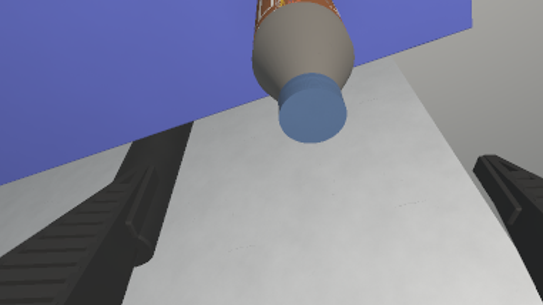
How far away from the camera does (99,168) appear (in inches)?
37.06

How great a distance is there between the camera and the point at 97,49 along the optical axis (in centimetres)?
30.4

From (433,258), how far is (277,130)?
0.418m

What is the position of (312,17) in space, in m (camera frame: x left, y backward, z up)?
(-0.021, -0.163, 0.069)

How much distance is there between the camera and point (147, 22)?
28.6 cm

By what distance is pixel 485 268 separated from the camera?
407 millimetres

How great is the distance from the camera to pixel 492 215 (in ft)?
1.456

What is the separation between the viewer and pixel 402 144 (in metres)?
0.587

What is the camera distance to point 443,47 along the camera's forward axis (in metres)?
1.016

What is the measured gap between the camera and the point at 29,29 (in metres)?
0.292

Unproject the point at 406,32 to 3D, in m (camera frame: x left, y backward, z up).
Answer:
(-0.124, -0.290, 0.110)
